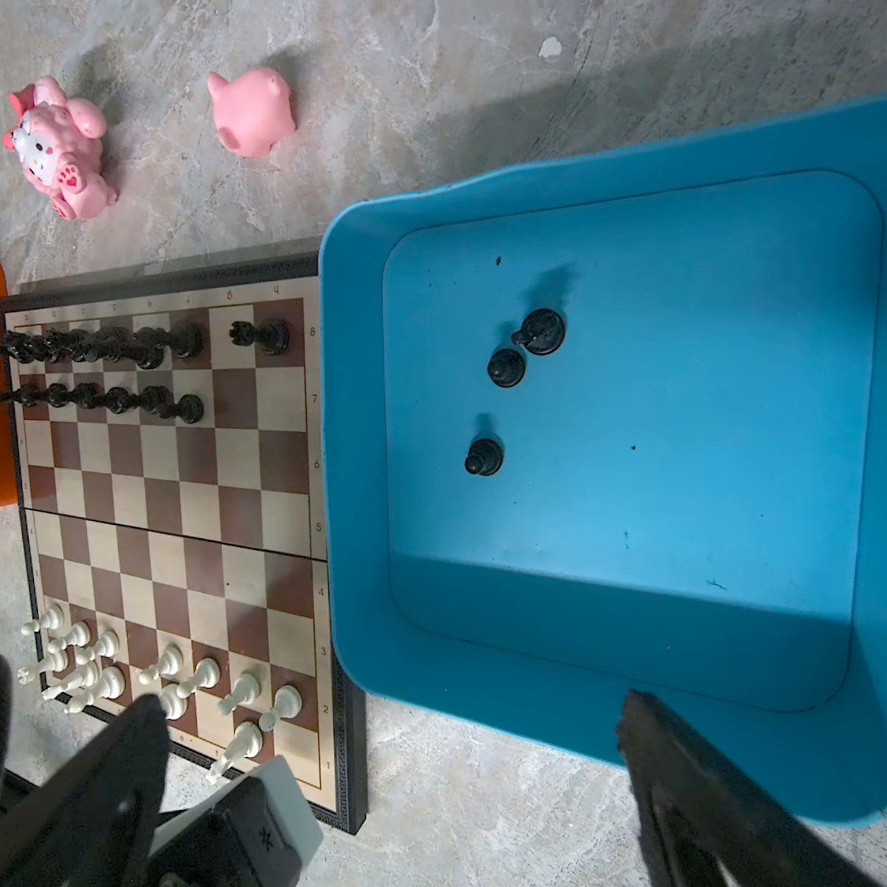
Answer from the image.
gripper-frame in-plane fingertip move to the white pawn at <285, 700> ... 5.5 cm left, 15.3 cm down.
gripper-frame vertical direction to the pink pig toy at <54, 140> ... Up.
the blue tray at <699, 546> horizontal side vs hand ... Right.
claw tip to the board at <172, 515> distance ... 24.8 cm.
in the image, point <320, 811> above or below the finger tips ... Below.
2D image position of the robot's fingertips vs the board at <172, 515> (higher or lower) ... Lower.
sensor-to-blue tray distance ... 19.5 cm.
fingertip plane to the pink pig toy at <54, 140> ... 26.4 cm.
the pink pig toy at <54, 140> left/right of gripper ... Left.
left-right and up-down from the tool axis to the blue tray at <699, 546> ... 12.1 cm right, 3.6 cm down.
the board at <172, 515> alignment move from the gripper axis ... 13.0 cm left, 8.9 cm down.
